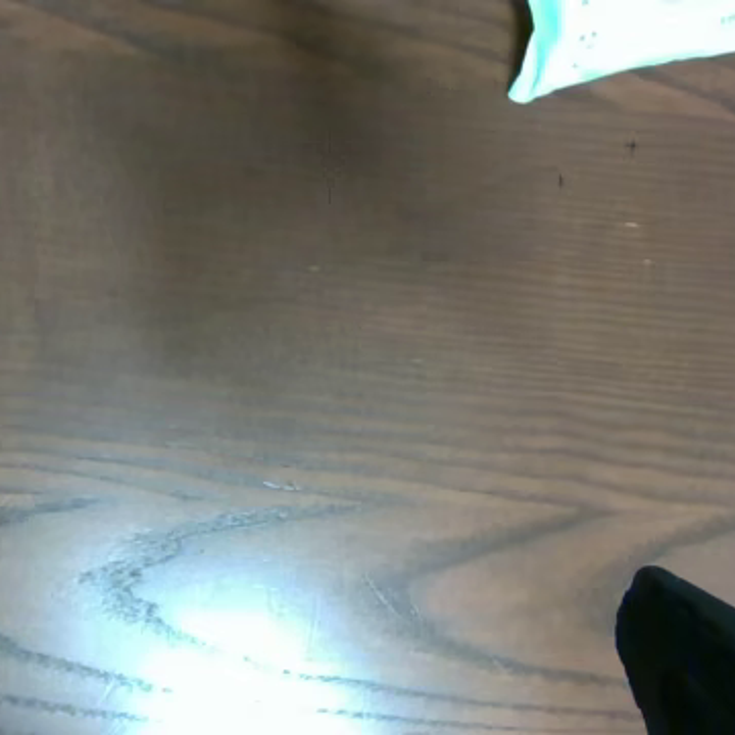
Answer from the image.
how much further forward from fingertips to the pale green packet
Measure in m.
0.254
lateral delta fingertips to the pale green packet
Measure in m.
0.131 right
How far up or down in the gripper frame must the TCP shift to be aligned with the pale green packet, in m?
0.076 up
